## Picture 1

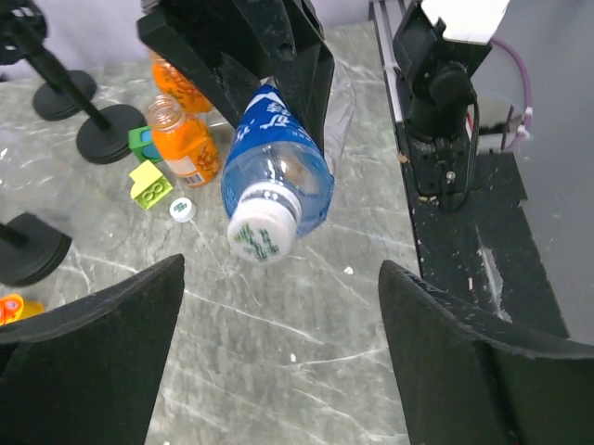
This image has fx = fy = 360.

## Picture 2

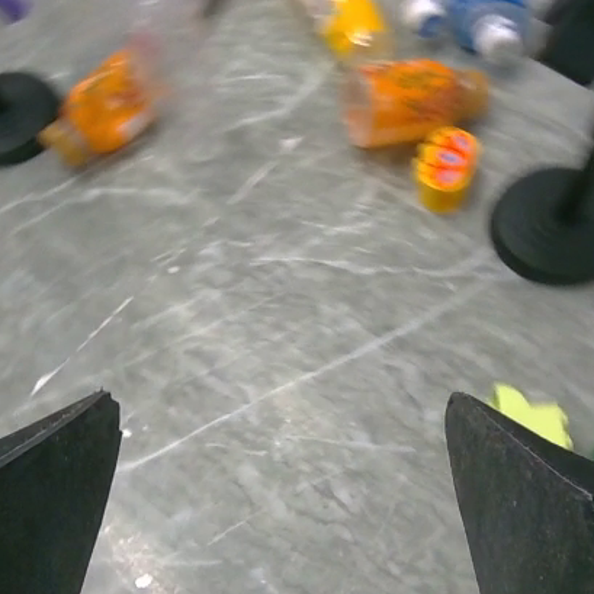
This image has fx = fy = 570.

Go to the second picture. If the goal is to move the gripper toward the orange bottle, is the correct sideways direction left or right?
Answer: right
